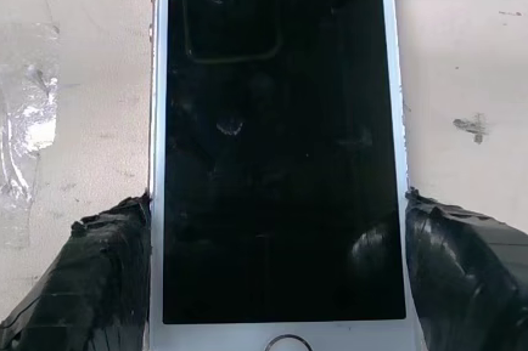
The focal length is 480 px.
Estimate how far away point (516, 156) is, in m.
0.120
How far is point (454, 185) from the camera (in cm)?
11.7
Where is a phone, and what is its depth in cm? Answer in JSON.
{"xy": [273, 132], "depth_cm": 10.2}
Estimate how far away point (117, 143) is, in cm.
11.6
